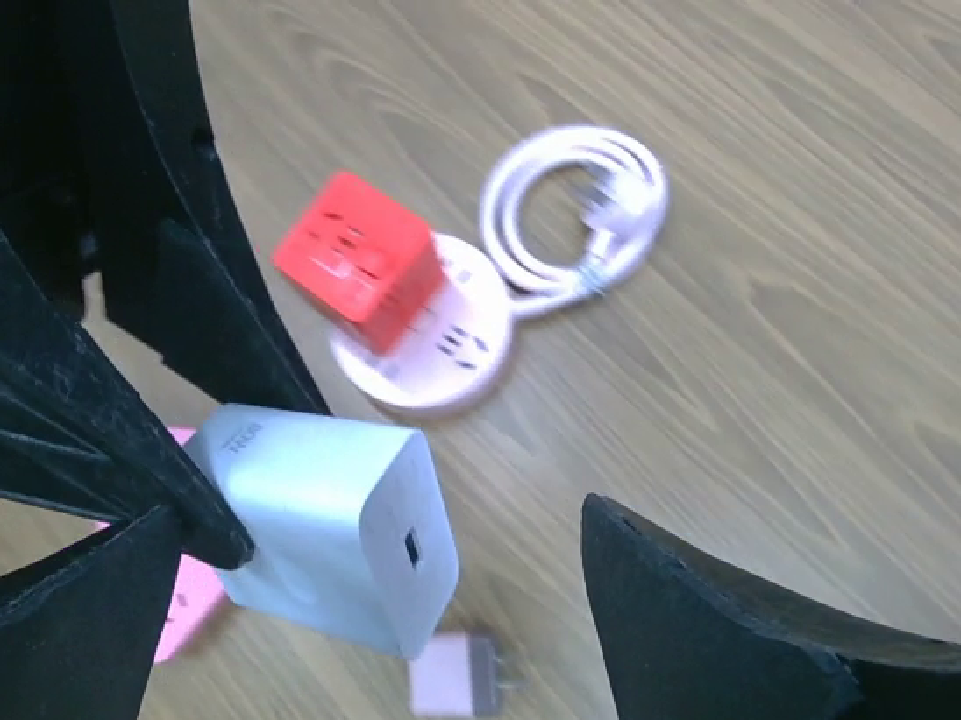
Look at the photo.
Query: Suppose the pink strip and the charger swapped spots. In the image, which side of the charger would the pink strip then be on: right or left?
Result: Right.
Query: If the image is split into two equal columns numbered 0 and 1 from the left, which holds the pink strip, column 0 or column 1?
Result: Column 0.
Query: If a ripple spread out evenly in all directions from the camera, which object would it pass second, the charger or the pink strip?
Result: The pink strip.
